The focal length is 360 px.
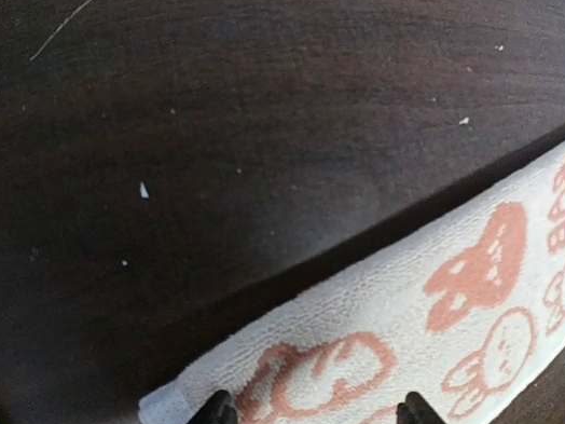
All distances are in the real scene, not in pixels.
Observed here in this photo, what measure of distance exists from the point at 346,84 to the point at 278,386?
0.101 metres

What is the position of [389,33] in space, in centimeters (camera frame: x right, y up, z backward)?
(3.8, 6.5, -11.7)

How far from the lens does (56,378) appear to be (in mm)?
94

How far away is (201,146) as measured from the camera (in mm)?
103

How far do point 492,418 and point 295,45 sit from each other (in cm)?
20.4

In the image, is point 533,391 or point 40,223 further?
point 533,391

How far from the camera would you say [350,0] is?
112 mm

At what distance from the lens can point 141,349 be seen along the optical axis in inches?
4.04

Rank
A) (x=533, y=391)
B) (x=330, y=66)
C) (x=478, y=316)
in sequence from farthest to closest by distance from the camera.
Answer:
(x=533, y=391), (x=478, y=316), (x=330, y=66)

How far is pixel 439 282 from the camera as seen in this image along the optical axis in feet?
0.411

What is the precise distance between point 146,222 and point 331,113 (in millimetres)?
67

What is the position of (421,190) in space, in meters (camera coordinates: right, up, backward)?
(0.051, 0.008, -0.128)

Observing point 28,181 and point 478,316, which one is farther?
point 478,316

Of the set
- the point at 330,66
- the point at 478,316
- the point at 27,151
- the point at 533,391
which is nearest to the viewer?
the point at 27,151

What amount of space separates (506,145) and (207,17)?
13.4cm

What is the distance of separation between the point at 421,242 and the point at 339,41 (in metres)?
0.076

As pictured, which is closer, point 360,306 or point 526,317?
point 360,306

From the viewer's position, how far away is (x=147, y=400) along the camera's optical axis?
0.340 ft

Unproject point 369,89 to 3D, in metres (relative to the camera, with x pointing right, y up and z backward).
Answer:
(0.029, 0.042, -0.117)

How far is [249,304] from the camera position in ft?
0.367

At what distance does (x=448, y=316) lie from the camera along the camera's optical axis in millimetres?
129

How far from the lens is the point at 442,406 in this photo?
0.447 feet

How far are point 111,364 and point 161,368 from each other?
0.016m
